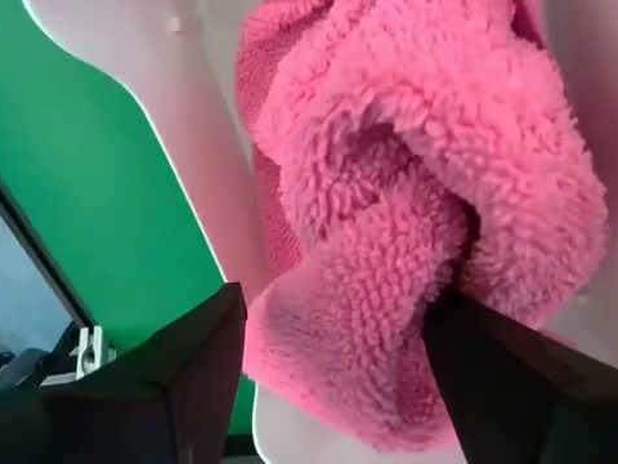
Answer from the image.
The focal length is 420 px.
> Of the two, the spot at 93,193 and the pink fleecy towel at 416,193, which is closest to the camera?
The pink fleecy towel at 416,193
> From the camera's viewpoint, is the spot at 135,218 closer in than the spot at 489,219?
Nope
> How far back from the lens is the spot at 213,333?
7.3 centimeters
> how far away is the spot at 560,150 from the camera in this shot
8.8 centimeters
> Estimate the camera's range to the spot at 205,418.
6.9 centimeters
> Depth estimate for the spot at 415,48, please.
8.7 centimeters
